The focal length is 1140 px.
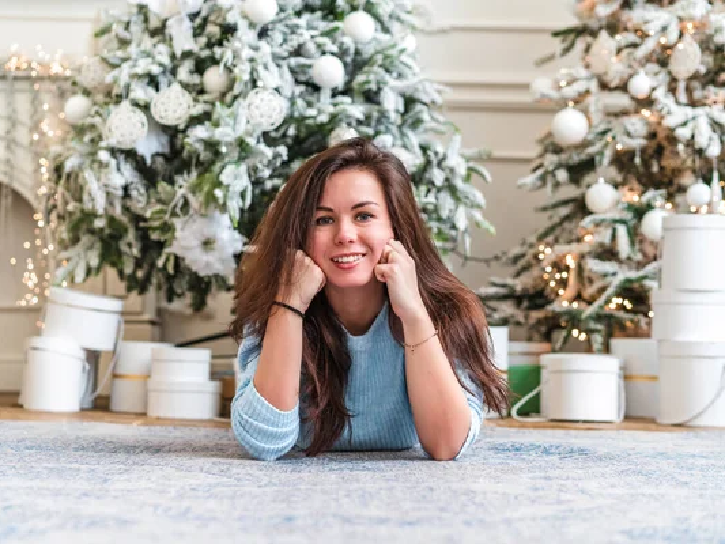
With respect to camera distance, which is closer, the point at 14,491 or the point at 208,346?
the point at 14,491

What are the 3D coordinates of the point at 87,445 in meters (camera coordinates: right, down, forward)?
(-0.48, 0.31, 2.01)

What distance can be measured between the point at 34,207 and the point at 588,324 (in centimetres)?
176

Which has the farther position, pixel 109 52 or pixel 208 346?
pixel 208 346

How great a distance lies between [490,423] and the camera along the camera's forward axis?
9.34 feet

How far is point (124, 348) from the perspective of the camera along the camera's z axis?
312 cm

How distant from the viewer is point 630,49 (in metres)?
3.33

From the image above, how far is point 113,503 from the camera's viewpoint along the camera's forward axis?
1260 mm

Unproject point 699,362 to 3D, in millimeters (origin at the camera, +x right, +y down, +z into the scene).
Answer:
(836, 224, 2834)

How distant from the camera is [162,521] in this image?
1.14 meters

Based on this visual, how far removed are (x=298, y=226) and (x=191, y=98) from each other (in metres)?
1.27

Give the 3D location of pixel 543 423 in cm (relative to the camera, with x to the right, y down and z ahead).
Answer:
(46, 38, 289)

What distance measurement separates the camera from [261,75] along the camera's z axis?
9.42 ft

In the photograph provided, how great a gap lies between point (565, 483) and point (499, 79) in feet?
8.36

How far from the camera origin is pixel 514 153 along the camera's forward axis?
12.8ft

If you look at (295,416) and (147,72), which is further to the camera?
(147,72)

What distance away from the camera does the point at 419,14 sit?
3598 mm

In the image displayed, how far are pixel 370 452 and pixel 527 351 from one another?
1.33 metres

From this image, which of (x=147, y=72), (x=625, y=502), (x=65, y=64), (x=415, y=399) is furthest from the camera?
(x=65, y=64)

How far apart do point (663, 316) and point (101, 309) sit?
4.83ft

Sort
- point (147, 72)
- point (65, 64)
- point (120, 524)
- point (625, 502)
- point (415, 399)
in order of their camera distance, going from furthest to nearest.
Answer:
point (65, 64) > point (147, 72) > point (415, 399) > point (625, 502) > point (120, 524)

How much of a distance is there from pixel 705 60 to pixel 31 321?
2327 mm

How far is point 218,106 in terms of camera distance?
9.24ft
